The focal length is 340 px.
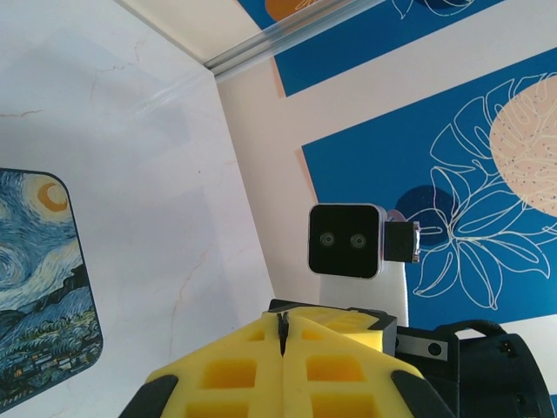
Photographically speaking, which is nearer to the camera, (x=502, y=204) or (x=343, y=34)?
(x=502, y=204)

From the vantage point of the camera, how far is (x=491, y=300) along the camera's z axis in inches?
23.04

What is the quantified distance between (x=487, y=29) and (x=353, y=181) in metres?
0.352

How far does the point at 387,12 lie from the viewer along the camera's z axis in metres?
0.656

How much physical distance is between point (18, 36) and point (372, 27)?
584 millimetres

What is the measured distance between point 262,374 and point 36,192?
0.214 meters

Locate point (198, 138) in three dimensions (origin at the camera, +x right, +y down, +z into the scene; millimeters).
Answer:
(-137, -121, 587)

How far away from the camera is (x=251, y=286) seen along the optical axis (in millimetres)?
597

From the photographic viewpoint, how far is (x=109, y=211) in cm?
35.9

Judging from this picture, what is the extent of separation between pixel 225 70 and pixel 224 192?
12.30 inches

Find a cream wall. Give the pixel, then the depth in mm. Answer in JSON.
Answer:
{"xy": [271, 183], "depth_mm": 729}

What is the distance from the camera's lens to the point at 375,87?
2.174 feet

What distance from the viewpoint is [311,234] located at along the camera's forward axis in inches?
7.97

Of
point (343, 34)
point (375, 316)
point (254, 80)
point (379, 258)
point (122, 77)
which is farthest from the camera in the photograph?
point (254, 80)

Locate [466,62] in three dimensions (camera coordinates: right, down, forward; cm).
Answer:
(33.7, -26.2, 60.8)

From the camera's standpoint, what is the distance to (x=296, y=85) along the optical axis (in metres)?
0.719

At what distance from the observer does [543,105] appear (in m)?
0.566

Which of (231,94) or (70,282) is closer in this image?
(70,282)
